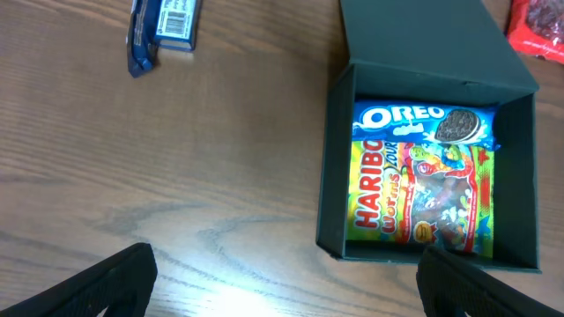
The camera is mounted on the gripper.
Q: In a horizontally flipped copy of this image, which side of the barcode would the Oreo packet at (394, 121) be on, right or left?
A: Left.
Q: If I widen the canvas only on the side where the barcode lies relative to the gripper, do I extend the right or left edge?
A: Left.
